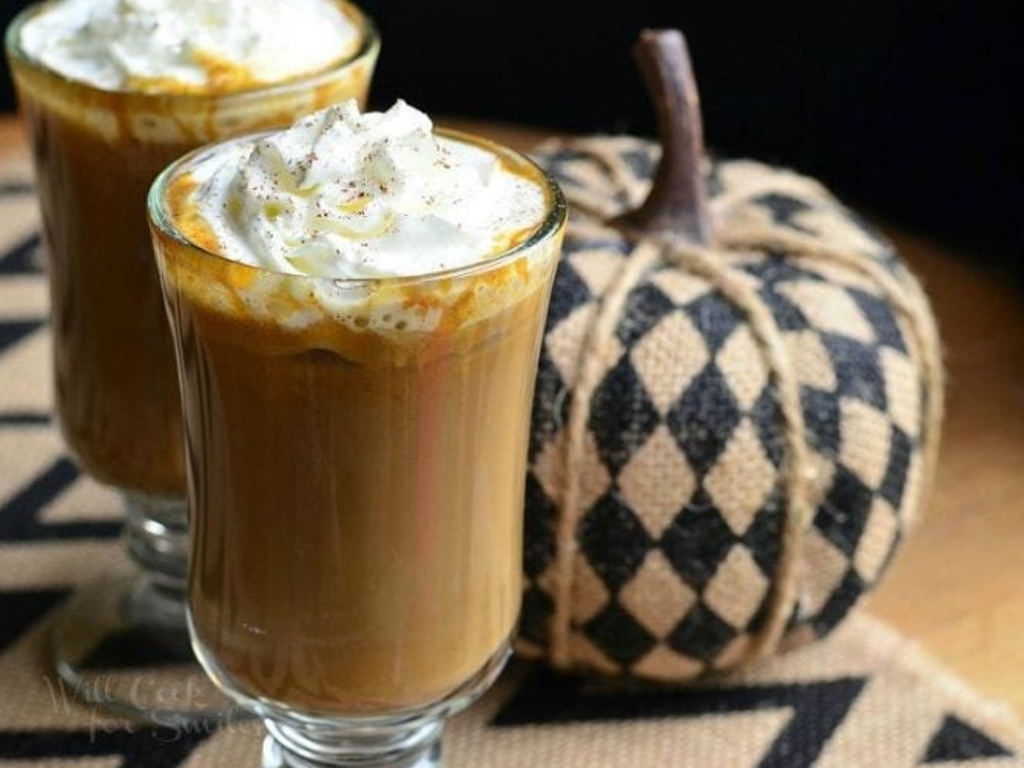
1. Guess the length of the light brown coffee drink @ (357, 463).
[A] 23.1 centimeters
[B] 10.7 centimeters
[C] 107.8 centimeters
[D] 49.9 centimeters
B
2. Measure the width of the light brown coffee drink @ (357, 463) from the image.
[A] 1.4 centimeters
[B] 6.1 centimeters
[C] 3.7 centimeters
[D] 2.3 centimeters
B
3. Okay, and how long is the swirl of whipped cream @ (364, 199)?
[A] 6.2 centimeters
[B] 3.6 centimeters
A
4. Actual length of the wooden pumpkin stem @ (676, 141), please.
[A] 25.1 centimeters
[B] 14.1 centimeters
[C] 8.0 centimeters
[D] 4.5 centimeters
D
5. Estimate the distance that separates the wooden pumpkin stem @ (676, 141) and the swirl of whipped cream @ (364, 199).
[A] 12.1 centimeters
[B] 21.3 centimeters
A
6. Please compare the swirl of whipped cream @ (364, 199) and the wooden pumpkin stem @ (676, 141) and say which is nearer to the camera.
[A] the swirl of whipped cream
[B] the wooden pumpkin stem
A
